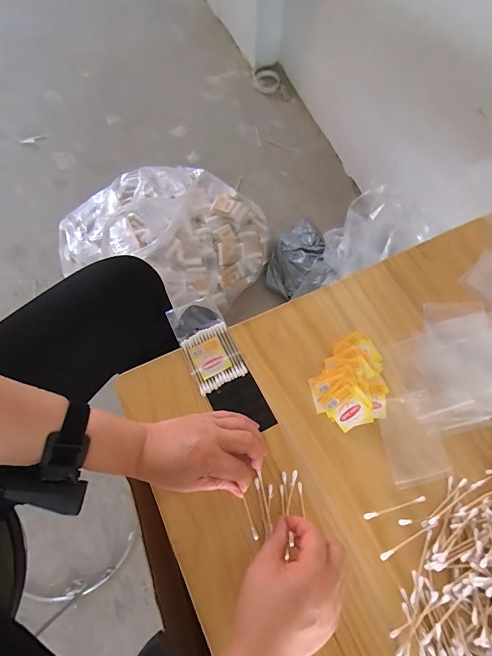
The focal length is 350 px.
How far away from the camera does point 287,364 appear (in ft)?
1.446

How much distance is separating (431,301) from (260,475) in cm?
31.8

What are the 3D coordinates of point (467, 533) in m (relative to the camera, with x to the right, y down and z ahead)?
(0.241, 0.224, 0.379)

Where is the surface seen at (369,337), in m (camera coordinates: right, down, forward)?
(0.159, 0.013, 0.449)

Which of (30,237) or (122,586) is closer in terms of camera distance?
(122,586)

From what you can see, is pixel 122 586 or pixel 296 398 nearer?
pixel 296 398

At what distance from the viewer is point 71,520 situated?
2.719 feet

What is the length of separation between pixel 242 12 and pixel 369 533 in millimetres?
1728

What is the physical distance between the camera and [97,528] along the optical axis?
2.694 ft

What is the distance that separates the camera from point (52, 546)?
811 mm

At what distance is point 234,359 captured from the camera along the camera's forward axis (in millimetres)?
434

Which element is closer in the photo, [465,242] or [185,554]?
[185,554]

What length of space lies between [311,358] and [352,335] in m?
0.062

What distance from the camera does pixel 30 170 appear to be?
117.7cm

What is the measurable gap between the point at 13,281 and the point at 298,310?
96.6 centimetres

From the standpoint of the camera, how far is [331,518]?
38.8 centimetres

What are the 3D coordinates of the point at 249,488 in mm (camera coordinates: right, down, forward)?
(4, 180, 393)

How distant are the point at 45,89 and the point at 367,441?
1.595 m

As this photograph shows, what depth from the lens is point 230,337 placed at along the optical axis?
44.7cm

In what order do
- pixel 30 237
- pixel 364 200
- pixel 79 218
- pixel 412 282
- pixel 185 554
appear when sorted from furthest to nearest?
pixel 30 237
pixel 79 218
pixel 364 200
pixel 412 282
pixel 185 554

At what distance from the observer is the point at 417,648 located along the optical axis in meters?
0.351

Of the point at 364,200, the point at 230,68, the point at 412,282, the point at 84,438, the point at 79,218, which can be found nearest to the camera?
the point at 84,438

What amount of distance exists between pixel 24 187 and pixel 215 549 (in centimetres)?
126.5
